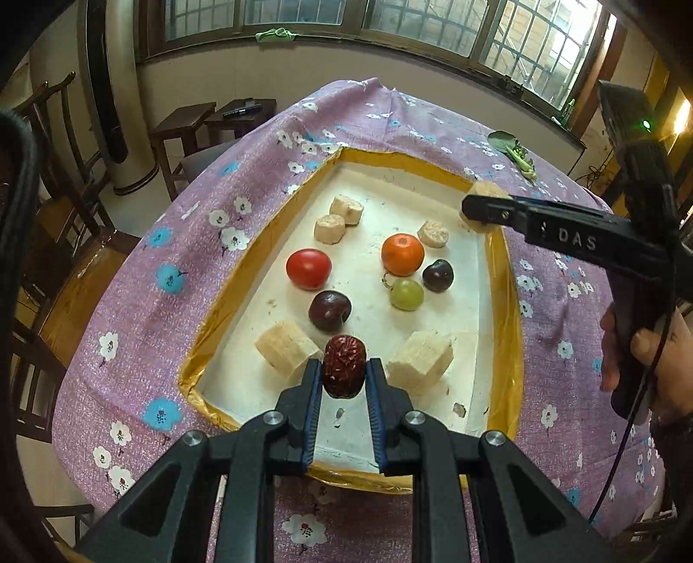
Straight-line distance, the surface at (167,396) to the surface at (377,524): 0.155 meters.
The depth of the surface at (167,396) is 0.136 meters.
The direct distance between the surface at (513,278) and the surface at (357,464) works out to 0.179 meters.
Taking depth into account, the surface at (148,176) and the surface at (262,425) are 1.972 meters apart.
